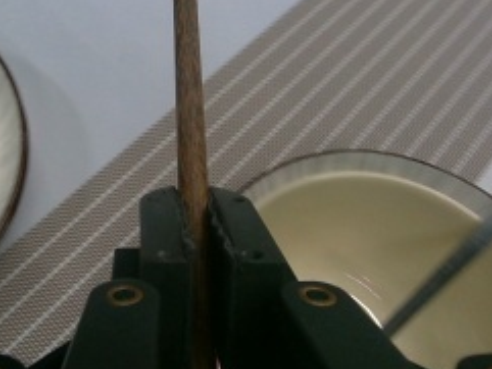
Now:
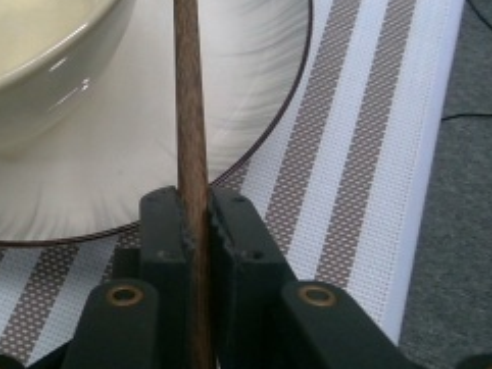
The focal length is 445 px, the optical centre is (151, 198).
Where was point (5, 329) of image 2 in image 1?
out of view
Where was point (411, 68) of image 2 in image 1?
out of view
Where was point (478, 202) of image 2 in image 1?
out of view
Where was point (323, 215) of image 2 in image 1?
out of view
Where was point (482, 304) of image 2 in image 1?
out of view
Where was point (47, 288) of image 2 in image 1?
out of view
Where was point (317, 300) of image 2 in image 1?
on the gripper
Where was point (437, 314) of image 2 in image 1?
out of view
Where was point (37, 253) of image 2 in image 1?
out of view
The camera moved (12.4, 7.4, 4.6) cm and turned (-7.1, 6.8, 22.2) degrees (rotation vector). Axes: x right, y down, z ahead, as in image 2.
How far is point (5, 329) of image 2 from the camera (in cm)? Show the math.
Same point in image 1: out of view, so can't triangulate
Depth ≈ 14.4 cm
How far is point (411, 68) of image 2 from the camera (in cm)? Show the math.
Same point in image 1: out of view, so can't triangulate
Depth ≈ 18.1 cm
